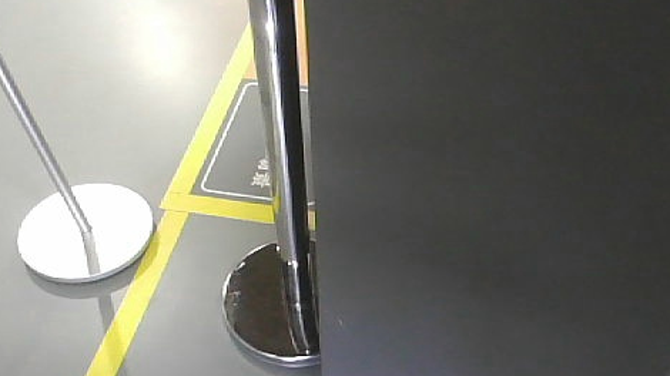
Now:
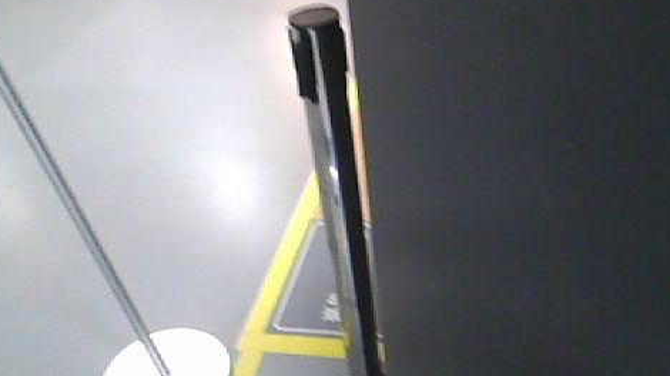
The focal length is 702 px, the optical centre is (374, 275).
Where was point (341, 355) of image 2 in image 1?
[269, 220]
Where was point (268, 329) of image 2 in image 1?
[194, 190]
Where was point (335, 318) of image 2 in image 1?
[265, 183]
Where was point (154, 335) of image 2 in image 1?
[75, 188]
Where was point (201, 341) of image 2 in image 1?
[124, 197]
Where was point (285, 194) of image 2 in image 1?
[217, 50]
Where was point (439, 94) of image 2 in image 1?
out of view
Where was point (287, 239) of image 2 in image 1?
[217, 99]
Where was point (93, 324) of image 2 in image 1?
[6, 172]
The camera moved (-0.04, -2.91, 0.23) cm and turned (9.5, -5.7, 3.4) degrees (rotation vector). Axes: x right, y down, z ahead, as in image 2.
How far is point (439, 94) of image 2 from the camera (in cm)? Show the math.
Match in image 1: out of view, so can't triangulate
Depth by eye ≈ 44.1 cm
